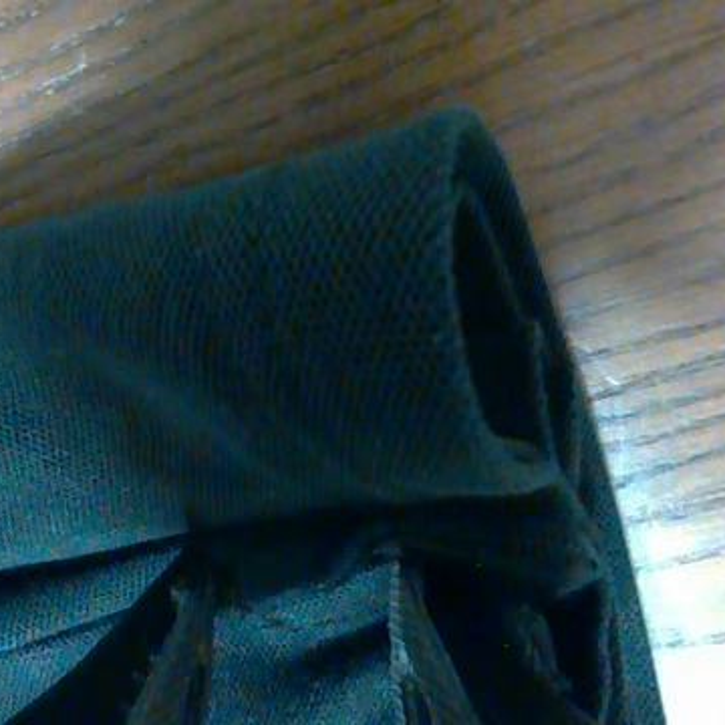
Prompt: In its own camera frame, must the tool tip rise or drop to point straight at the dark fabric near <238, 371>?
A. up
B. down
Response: A

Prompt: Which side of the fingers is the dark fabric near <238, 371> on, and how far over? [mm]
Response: 7 mm left

